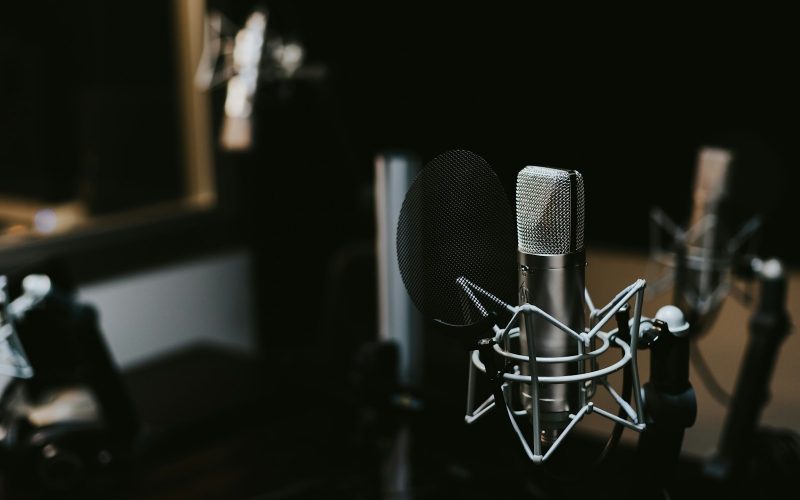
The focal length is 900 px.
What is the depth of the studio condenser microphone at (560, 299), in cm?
89.0
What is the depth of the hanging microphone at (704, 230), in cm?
164.1
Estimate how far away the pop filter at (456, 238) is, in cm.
91.6
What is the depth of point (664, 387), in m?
0.98
